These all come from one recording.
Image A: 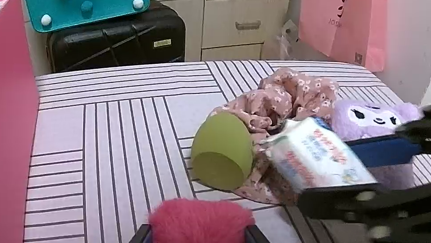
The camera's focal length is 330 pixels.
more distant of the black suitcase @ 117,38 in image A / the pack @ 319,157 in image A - the black suitcase
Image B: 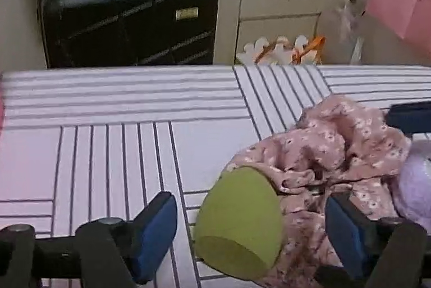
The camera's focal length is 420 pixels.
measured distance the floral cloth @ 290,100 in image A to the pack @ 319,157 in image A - 7.7cm
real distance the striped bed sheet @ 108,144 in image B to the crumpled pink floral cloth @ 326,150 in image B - 12.5cm
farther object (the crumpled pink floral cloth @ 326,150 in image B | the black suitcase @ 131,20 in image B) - the black suitcase
